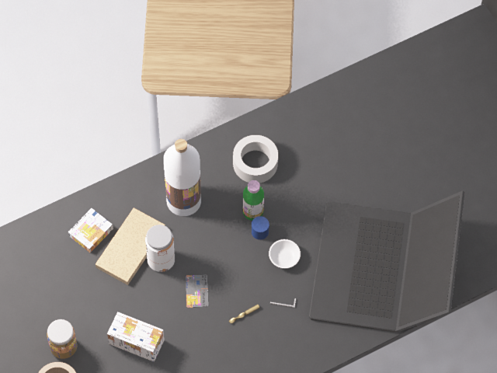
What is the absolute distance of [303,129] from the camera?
483.5 cm

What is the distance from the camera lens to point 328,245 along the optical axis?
467.6cm

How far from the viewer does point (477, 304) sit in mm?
5615

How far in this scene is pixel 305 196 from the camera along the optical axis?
475.0 cm

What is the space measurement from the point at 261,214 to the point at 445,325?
109.8cm

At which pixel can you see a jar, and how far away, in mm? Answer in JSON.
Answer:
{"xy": [160, 248], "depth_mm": 4526}

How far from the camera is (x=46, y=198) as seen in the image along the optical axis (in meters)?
5.760

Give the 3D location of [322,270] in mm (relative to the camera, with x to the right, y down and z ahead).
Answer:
(186, 211, 4646)

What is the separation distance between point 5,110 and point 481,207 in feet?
5.951

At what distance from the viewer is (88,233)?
4670 millimetres

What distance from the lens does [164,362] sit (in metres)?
4.547

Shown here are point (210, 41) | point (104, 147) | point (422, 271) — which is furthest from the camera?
point (104, 147)

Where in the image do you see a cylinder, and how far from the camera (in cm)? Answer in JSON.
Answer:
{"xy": [260, 228], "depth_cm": 465.8}

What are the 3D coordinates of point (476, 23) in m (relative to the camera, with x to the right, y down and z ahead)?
(0.611, -0.436, 4.981)

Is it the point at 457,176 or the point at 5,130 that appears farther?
the point at 5,130

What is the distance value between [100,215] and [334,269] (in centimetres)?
60.5

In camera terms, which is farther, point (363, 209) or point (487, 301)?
point (487, 301)

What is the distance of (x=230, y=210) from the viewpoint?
15.518ft

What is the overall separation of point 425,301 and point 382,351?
1050 mm
